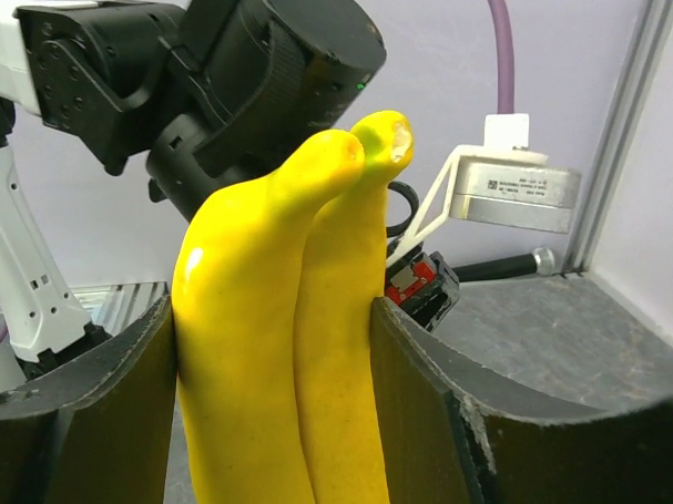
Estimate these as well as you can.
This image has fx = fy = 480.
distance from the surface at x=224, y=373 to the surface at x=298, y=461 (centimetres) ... 3.4
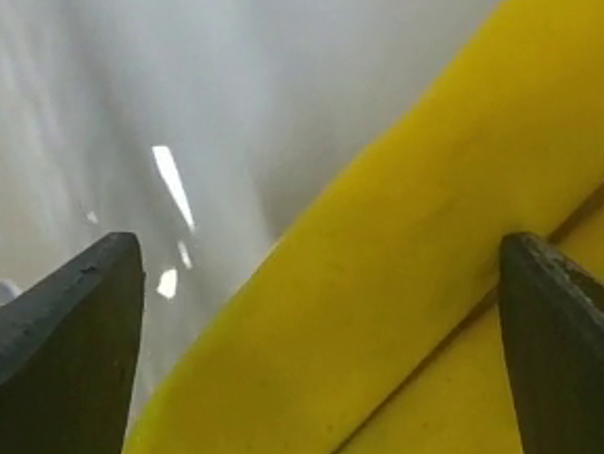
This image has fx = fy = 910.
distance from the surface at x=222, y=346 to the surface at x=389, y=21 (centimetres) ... 7.6
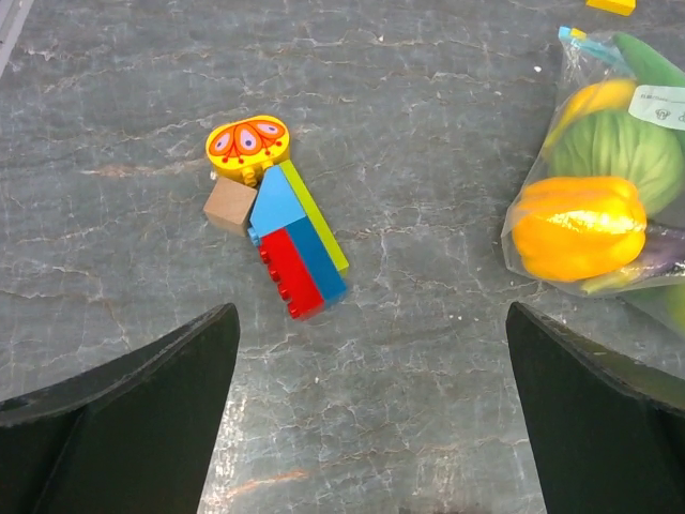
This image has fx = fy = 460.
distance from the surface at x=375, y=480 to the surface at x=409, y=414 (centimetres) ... 5.1
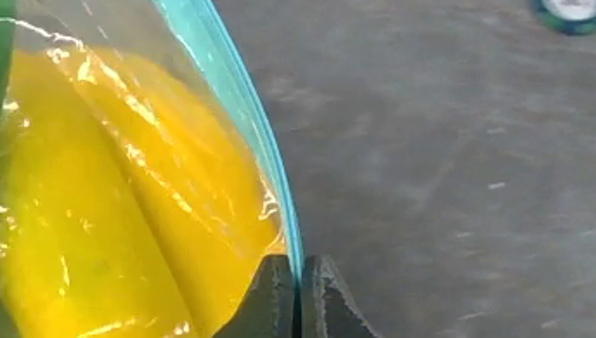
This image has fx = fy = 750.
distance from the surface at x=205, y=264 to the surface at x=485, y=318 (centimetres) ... 18.3
